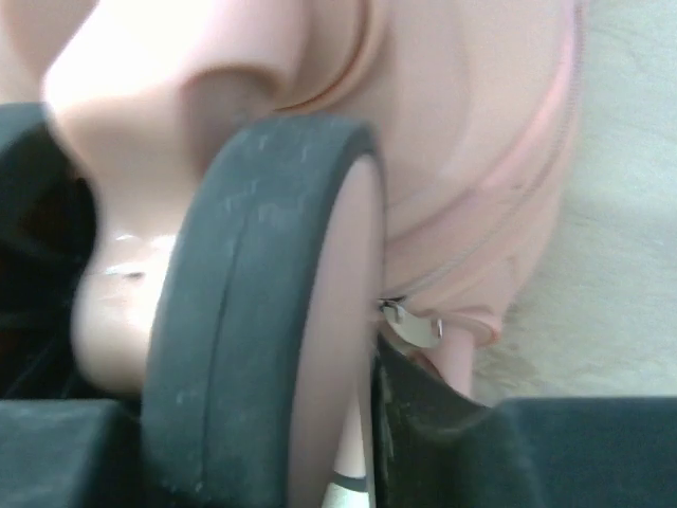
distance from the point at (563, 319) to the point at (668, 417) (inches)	8
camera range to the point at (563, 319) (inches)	8
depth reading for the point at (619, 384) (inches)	8
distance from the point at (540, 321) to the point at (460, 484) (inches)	8
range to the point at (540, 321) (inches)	9
